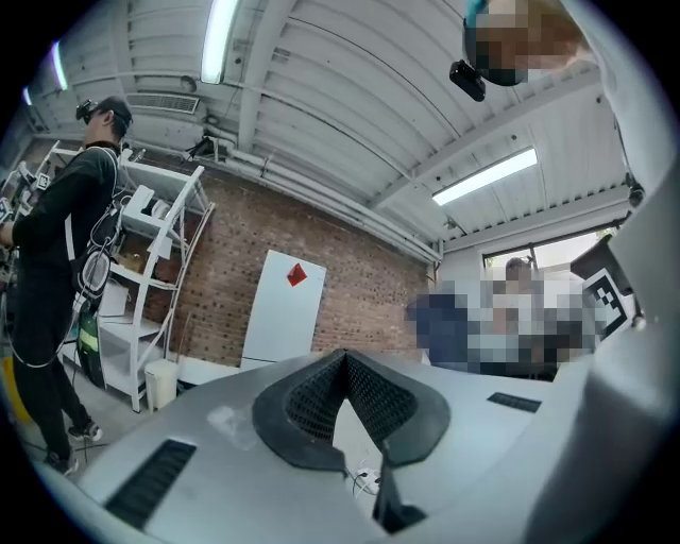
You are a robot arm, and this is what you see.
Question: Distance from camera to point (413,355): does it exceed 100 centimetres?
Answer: Yep

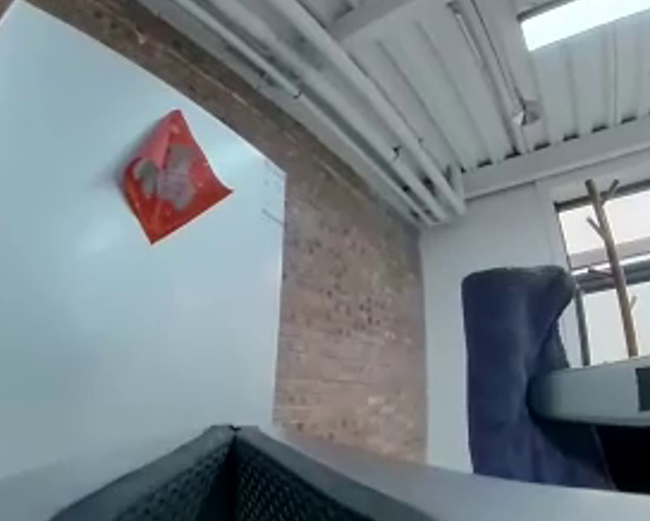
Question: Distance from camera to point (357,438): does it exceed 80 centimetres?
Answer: Yep

